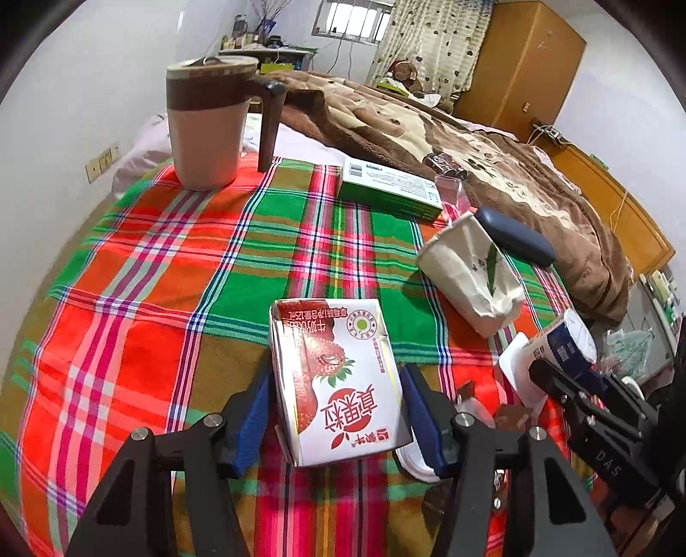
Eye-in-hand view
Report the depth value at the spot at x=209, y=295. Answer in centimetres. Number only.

15.4

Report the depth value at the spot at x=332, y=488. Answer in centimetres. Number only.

10.6

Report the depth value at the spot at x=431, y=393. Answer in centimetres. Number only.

8.8

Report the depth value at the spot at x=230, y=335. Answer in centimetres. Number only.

14.0

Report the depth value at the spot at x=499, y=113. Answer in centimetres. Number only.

130.3

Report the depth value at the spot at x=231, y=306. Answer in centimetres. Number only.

15.3

